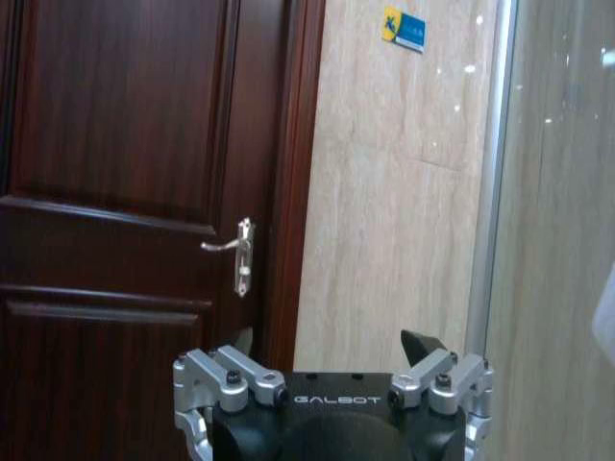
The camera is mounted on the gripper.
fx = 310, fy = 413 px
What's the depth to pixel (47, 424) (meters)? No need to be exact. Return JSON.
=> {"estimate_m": 0.70}
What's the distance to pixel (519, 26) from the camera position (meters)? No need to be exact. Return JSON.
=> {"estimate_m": 0.87}
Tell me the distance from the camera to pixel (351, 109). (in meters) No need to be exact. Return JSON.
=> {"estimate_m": 0.78}
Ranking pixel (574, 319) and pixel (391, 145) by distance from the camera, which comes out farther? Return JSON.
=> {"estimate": "pixel (574, 319)"}
